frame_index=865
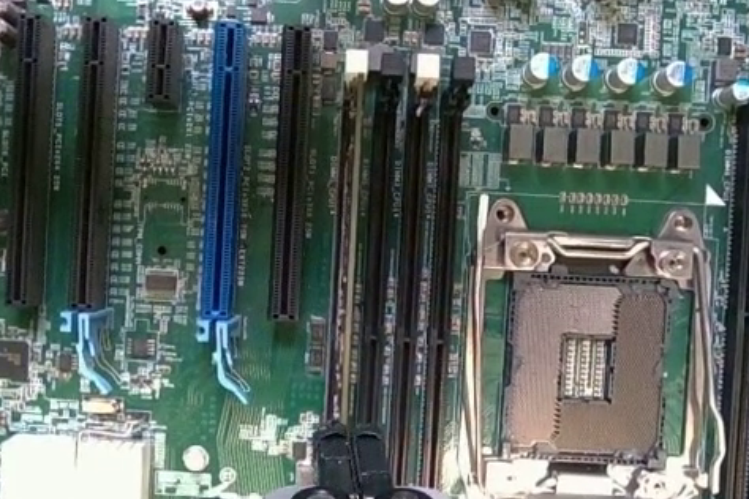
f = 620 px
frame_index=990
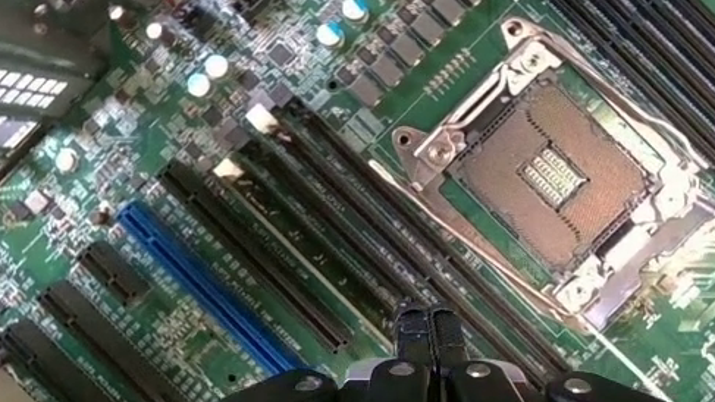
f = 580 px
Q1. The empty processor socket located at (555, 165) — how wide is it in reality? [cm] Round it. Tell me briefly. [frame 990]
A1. The real width of the empty processor socket located at (555, 165) is roughly 6 cm.

